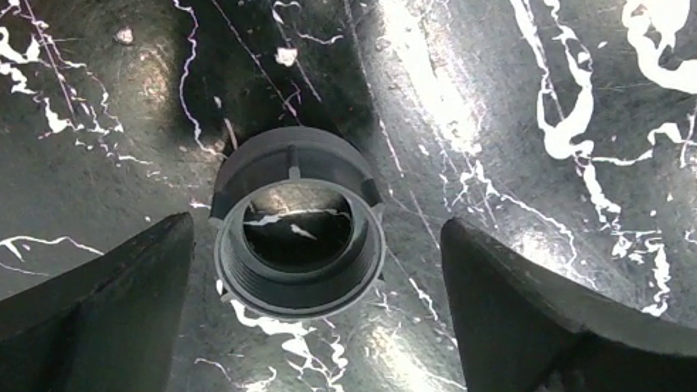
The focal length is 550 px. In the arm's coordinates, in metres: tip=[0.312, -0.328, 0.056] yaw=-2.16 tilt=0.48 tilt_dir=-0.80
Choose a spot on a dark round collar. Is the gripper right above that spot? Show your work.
Dark round collar: pixel (298, 237)
Going straight down, the gripper lands at: (304, 164)
Gap right in the image ≈ -0.003 m
Gap up in the image ≈ -0.028 m
Image right, in the arm's axes = (cos(yaw), sin(yaw)) = (cos(-2.16), sin(-2.16)) = (-0.556, -0.831)
Image up, in the arm's axes = (-sin(yaw), cos(yaw)) = (0.831, -0.556)
Move = gap right × image right + gap up × image up = -0.003 × (-0.556, -0.831) + (-0.028) × (0.831, -0.556) = (-0.022, 0.018) m
New position = tip + move = (0.312, -0.328) + (-0.022, 0.018) = (0.290, -0.310) m
Distance to move = √((-0.022)² + 0.018²) = 0.028 m
Lined up (within 0.02 m)? 0.028 ≥ 0.02, so no
